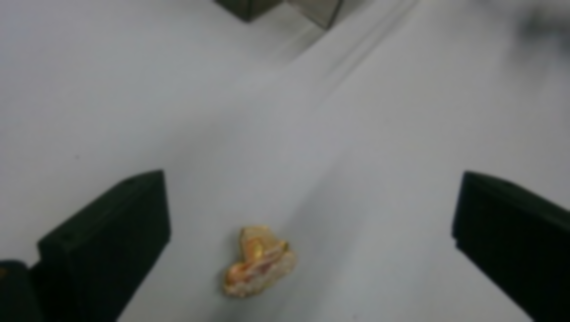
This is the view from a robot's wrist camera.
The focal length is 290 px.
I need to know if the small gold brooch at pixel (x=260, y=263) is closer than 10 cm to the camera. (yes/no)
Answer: No
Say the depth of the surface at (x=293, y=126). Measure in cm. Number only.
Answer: 20
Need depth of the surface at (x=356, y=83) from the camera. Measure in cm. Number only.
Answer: 23
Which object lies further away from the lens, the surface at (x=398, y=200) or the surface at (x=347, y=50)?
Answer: surface at (x=347, y=50)
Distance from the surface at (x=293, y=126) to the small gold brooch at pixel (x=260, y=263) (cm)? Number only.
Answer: 9
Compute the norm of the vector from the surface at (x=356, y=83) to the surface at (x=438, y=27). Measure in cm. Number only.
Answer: 14
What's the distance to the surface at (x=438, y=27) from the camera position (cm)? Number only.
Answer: 29
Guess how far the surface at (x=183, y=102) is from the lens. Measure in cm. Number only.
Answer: 19
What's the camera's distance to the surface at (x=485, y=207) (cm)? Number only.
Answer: 8
